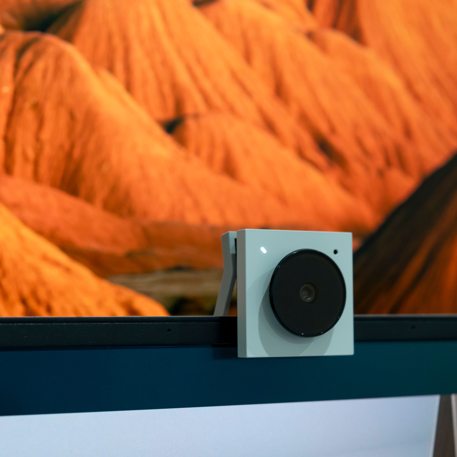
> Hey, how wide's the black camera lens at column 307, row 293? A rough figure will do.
3 cm
